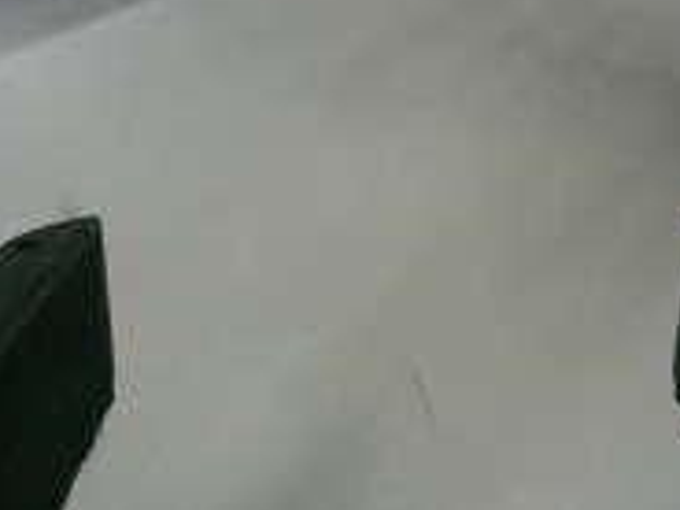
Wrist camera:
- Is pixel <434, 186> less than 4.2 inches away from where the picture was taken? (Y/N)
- N
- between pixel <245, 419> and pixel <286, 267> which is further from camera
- Pixel <286, 267>
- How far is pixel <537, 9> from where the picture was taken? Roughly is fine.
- 12 inches
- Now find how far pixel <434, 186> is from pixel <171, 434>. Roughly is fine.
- 4 inches
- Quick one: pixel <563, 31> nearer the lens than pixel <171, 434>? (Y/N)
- N
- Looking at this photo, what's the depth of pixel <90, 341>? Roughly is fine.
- 4 inches
